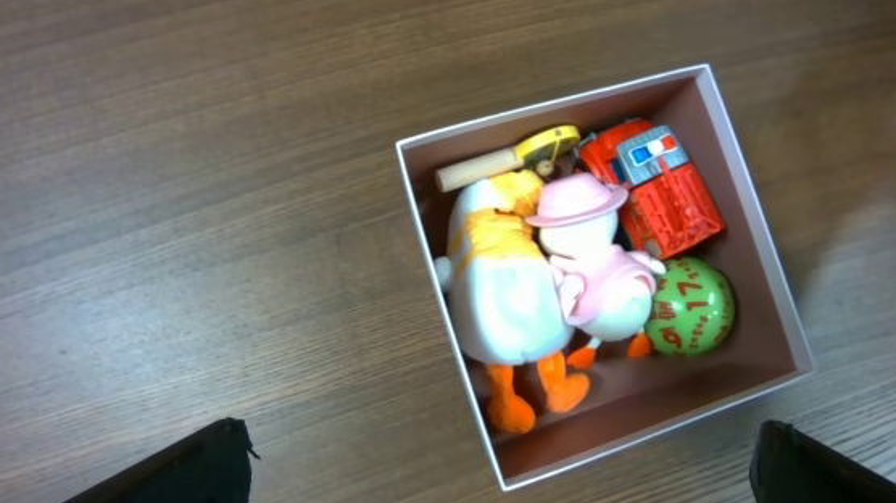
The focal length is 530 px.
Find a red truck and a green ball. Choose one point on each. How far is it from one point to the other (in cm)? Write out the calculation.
Red truck: at (664, 187), depth ≈ 31.7 cm
Green ball: at (687, 305), depth ≈ 31.7 cm
Difference across the image ≈ 7.3 cm
Depth difference = 31.7 − 31.7 = 0.0 cm
Total distance = √(difference across the image² + depth difference²) = √(7.3² + 0.0²) = 7.3 cm
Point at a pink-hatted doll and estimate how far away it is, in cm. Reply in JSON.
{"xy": [592, 260], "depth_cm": 31.4}
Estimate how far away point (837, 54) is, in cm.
42.7
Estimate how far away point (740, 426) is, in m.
0.38
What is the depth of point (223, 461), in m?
0.09
